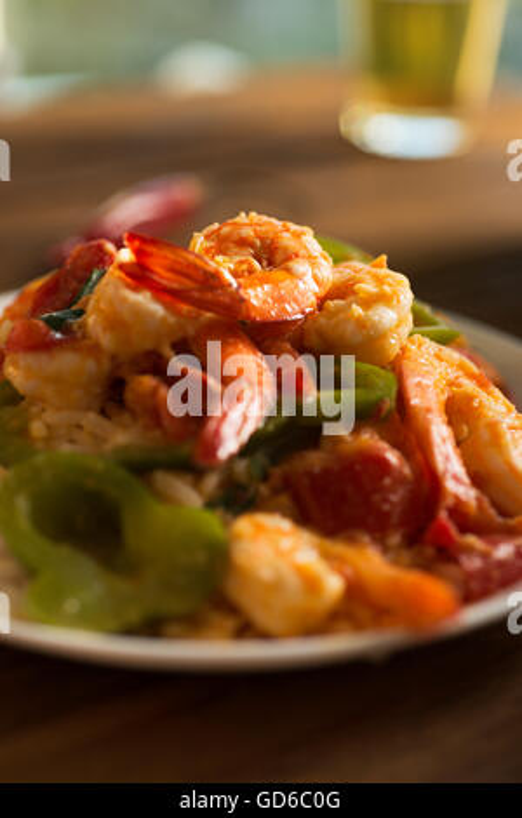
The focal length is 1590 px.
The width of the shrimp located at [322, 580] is 2 cm.
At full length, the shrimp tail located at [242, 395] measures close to 4 cm.
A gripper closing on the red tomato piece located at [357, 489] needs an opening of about 3 cm.
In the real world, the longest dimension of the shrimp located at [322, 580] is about 6 cm.
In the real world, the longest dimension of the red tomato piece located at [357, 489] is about 4 cm.
